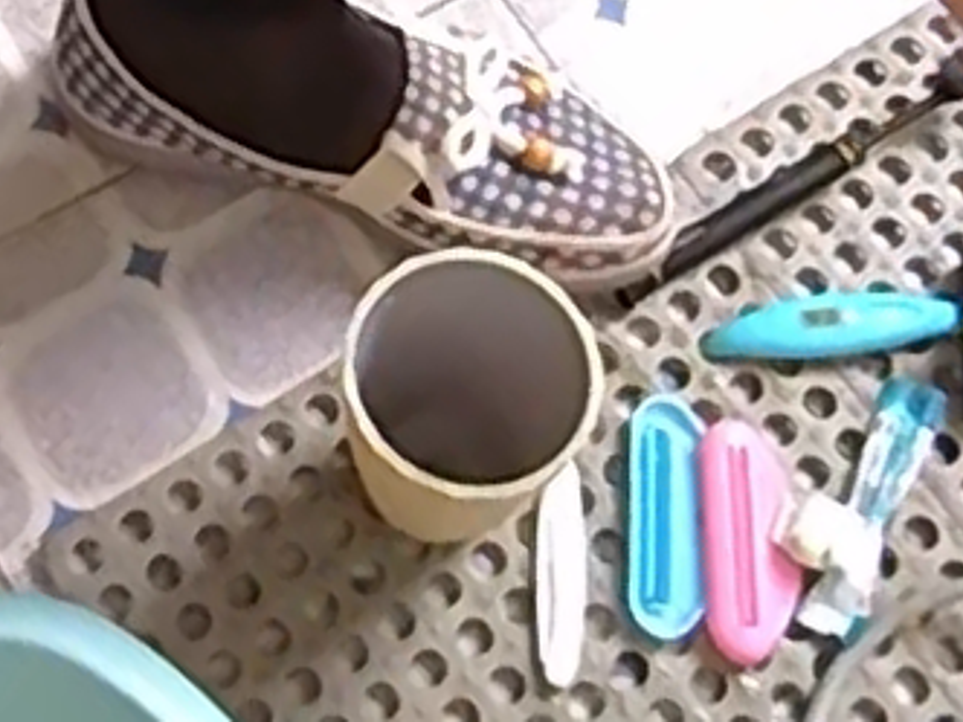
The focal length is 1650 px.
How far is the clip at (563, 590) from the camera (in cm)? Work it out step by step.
Opposite edges: (562, 469), (562, 689)
True size ≈ 8.0 cm
Apparent size = 689 - 469 = 220 px
Distance = focal length · true size / apparent size = 1650 · 8.0 / 220 = 60.0 cm
